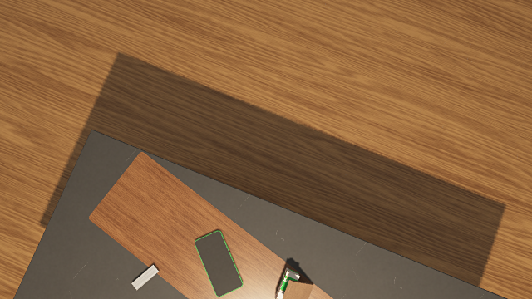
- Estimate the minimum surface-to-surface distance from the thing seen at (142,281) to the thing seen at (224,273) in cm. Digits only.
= 10.1
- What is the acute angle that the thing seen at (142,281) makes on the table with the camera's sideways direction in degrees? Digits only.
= 41
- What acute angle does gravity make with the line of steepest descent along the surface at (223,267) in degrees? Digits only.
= 90
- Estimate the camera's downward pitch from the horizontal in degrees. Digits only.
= 83
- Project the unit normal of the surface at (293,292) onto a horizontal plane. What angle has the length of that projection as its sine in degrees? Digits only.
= 51
